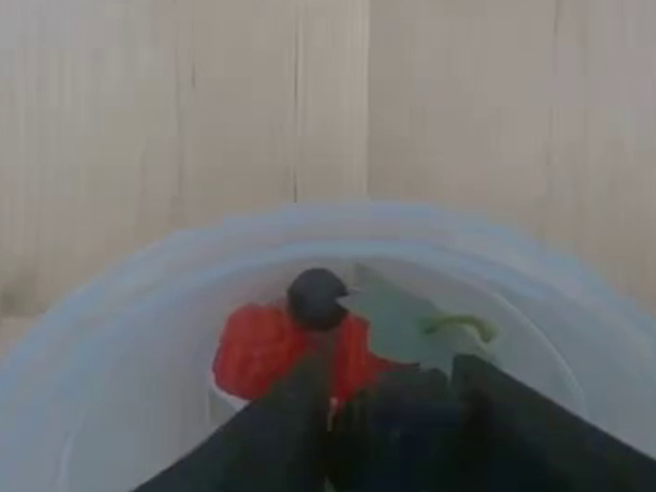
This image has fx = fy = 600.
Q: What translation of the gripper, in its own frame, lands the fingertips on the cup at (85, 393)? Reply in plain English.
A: To bring the fingertips to the cup at (85, 393), the gripper must move 77 millimeters to the left, 24 millimeters down and 40 millimeters forward.
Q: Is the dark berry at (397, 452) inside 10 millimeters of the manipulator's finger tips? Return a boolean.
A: False
